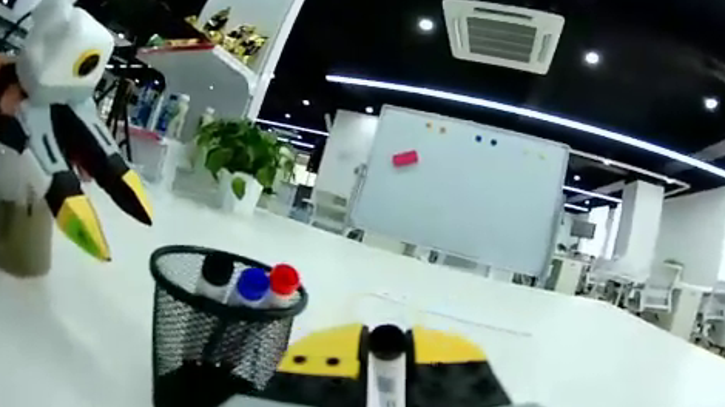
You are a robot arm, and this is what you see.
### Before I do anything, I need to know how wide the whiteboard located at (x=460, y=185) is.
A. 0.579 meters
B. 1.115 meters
A

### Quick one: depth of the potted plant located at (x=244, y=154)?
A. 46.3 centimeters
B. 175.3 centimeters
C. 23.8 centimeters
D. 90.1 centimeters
D

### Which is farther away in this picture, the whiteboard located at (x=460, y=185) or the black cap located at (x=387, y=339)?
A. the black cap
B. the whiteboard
B

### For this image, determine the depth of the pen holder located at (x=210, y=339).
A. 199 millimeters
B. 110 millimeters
B

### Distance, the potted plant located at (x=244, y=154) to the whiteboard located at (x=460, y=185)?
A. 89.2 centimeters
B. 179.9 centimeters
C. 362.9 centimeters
A

